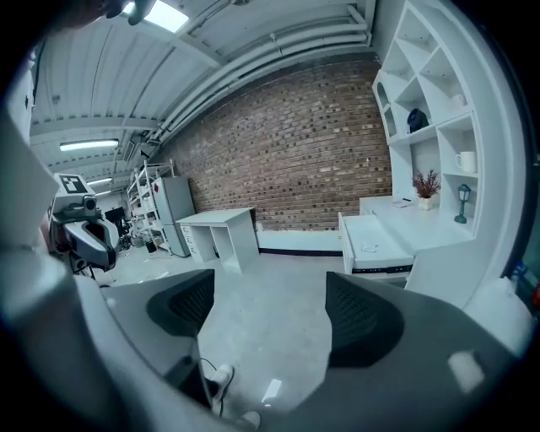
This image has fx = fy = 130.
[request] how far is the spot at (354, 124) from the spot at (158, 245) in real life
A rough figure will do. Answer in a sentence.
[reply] The distance is about 4.2 m.
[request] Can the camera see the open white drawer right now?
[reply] yes
